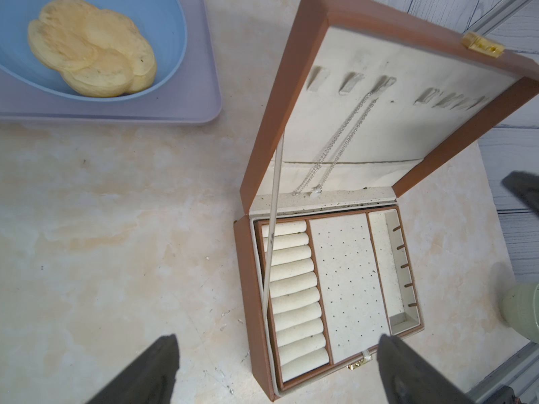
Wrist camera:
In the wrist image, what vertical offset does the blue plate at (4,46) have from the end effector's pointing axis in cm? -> up by 12 cm
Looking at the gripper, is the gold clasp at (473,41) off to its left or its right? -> right
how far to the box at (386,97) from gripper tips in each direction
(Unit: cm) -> right by 8 cm; up by 8 cm; forward by 12 cm
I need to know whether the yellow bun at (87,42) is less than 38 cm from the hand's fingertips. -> yes
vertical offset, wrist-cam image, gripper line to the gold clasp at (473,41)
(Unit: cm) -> up by 11 cm
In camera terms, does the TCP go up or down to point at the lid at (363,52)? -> up
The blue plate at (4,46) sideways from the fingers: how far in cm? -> left by 25 cm
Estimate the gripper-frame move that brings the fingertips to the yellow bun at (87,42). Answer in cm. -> left by 18 cm; up by 13 cm; forward by 20 cm
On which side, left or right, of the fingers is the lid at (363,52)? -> right
